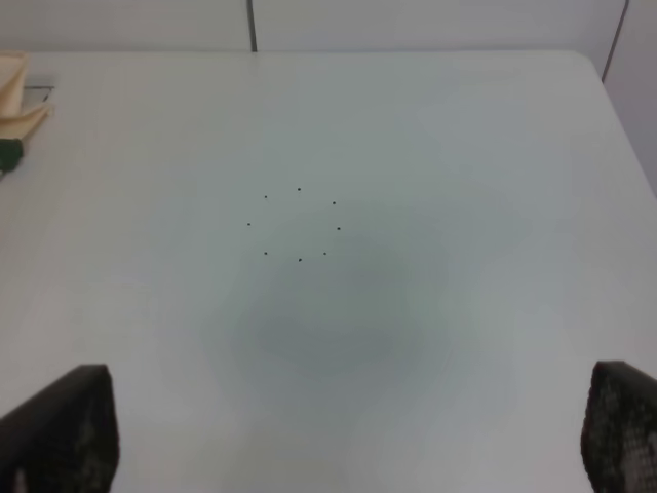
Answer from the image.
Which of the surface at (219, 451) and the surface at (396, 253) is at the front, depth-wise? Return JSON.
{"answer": "surface at (219, 451)"}
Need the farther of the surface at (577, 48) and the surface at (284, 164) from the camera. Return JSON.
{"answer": "surface at (577, 48)"}
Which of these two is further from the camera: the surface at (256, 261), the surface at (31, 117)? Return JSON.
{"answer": "surface at (31, 117)"}
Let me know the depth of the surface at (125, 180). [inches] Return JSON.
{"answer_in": 21.9}
